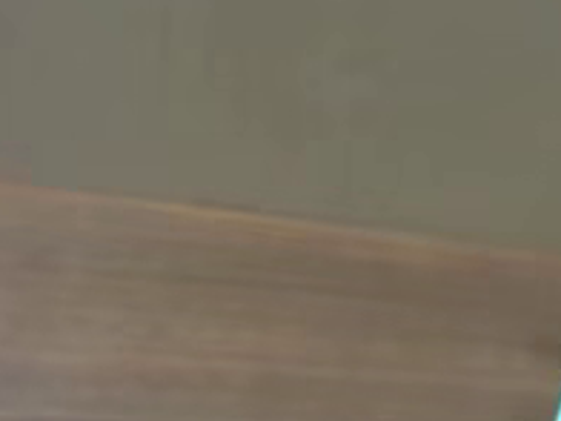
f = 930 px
Next, the distance between pixel (384, 282) and pixel (427, 41). I need it in millimetres. Roughly is fine. Just the number.
160
What's the z-distance of pixel (447, 219) from the camera? I need it in millimetres. Roughly is fine. Just the number.
665
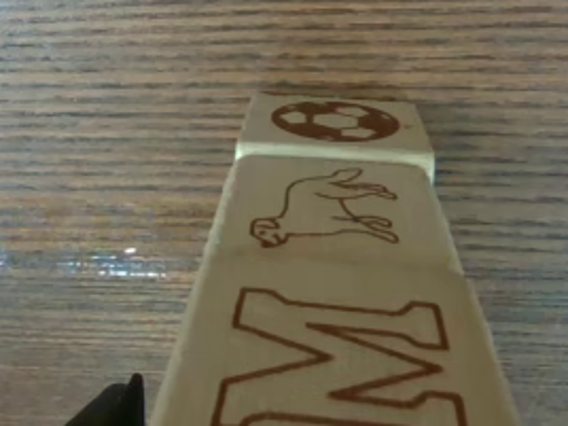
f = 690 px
Next, the distance between pixel (397, 162) and pixel (253, 255). I need it in millimetres. Roughly is fine. Just the number.
36
What's the z-distance of pixel (77, 111) from the camera? I need it in millimetres. Roughly is fine. Just the number.
136
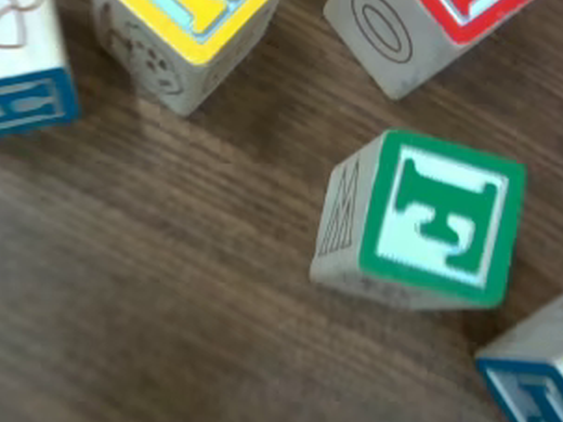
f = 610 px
Next, the distance between pixel (248, 192) and pixel (539, 158). I need it in millimetres. Roughly is fine. Just the number.
77
What's the z-distance of pixel (183, 131) from the camera? I need it in millimetres. Roughly is fine. Just the number.
149
